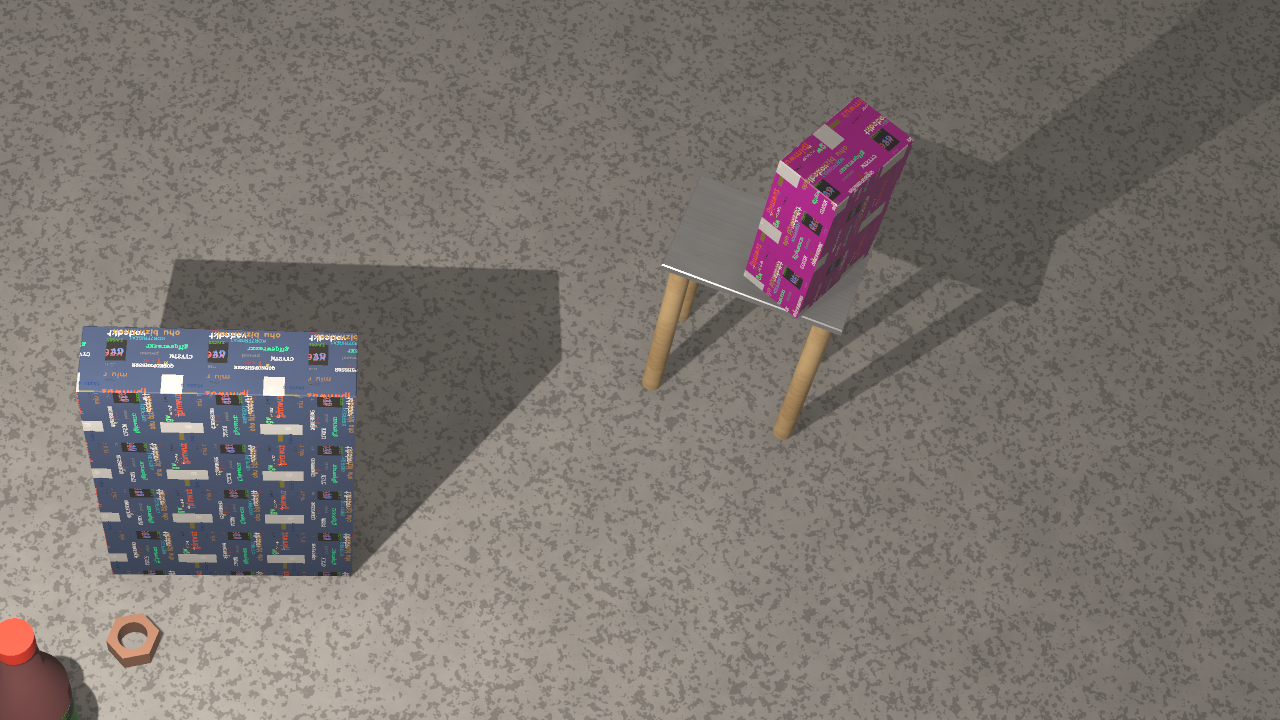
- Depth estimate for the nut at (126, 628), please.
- 5.6 ft
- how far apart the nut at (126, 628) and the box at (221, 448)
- 0.8 ft
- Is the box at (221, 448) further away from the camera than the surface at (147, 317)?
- no
